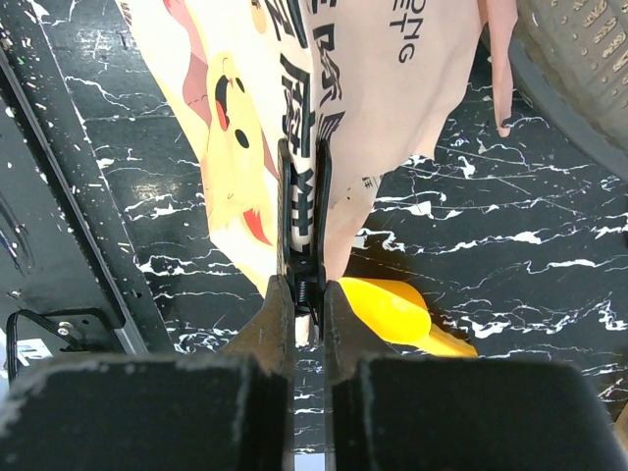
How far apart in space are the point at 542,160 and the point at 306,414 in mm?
412

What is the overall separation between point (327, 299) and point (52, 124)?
11.01 inches

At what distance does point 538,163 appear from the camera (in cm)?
30.7

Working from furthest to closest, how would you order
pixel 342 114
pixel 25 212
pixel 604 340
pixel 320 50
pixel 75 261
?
pixel 604 340, pixel 75 261, pixel 25 212, pixel 342 114, pixel 320 50

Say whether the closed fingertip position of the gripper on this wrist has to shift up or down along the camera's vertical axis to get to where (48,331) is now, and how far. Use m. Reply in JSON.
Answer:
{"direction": "down", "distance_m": 0.072}

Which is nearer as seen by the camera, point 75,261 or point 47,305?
point 75,261

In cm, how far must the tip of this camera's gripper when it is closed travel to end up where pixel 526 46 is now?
15.5

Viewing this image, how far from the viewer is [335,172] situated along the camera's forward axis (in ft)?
0.500

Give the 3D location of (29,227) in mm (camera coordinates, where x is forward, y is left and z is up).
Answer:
(319, 242, 11)

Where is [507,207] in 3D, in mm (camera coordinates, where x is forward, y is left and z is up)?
(331, -164, 28)

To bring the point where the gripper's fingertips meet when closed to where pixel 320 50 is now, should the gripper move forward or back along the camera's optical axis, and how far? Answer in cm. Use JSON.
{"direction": "back", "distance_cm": 4.1}

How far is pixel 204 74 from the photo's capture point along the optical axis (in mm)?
197

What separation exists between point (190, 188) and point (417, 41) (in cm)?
22.2

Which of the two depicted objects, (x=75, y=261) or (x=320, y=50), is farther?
(x=75, y=261)

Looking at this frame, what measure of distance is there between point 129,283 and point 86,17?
0.792 ft

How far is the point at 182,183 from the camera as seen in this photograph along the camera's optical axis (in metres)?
0.305

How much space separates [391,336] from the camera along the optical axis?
14.52 inches

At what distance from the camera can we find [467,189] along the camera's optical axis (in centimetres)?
31.9

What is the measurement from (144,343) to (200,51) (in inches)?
14.14

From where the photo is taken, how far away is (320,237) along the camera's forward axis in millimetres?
139

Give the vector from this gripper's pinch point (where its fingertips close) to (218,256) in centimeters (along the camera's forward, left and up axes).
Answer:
(19.9, 8.8, 0.4)

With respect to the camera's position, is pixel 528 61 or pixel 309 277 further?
pixel 528 61

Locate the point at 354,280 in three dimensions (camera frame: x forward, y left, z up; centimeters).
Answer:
(29.9, -2.9, -3.1)

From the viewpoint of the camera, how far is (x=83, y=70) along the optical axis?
0.829ft

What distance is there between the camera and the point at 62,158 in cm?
30.2

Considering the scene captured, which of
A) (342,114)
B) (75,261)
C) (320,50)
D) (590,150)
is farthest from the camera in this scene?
(75,261)

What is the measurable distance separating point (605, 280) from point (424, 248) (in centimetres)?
20.2
